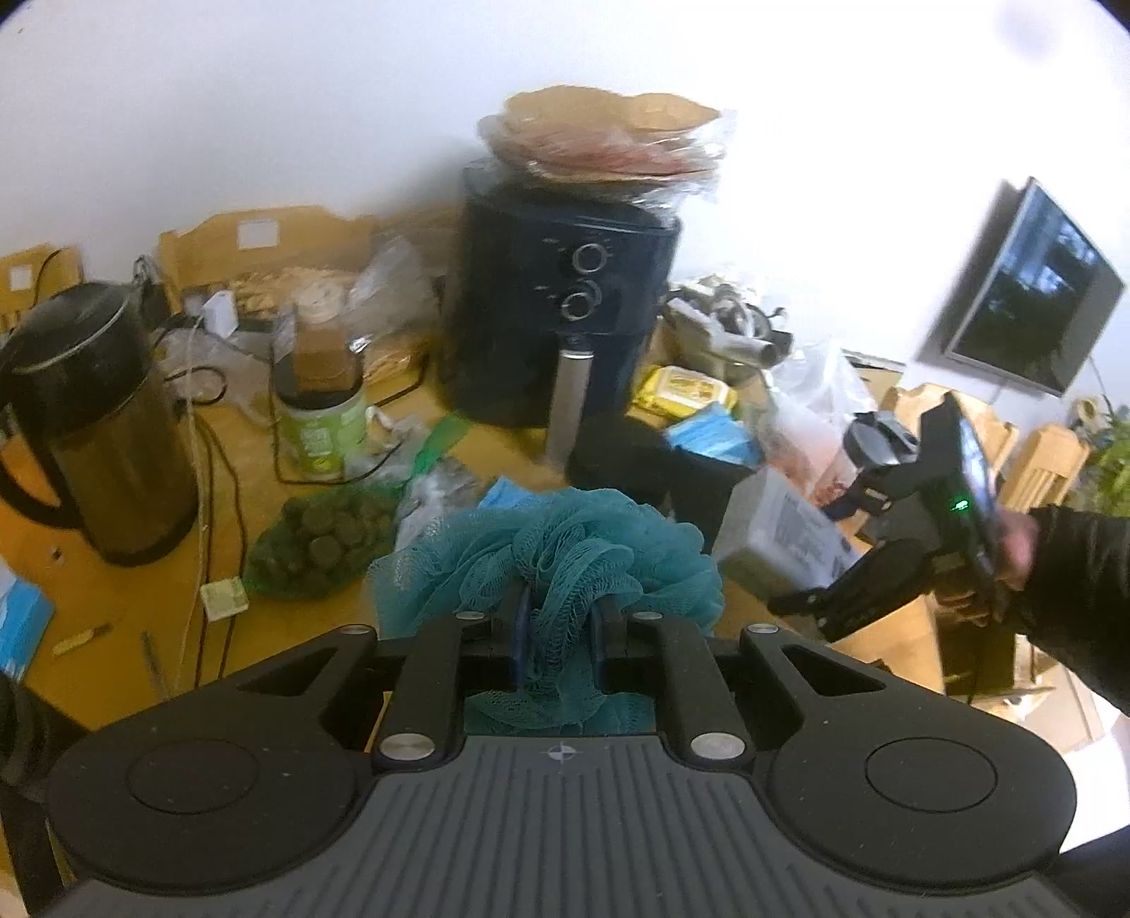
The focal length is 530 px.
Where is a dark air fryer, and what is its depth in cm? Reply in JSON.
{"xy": [551, 272], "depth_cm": 49.2}
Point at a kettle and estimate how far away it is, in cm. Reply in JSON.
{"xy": [115, 498], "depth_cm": 35.8}
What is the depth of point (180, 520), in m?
0.438
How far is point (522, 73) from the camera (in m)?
0.638
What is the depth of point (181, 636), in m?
0.375
